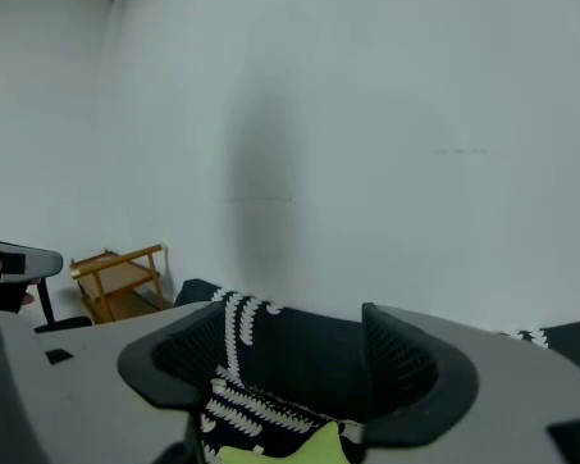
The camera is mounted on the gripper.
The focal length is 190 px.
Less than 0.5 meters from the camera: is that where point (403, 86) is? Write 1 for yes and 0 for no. 1
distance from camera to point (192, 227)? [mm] 629 millimeters
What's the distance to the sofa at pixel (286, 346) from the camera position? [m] 0.467 meters
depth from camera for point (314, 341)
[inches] 17.2 inches
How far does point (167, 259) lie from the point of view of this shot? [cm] 79.6 centimeters
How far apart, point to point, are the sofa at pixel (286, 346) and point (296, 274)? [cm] 18.9 centimeters
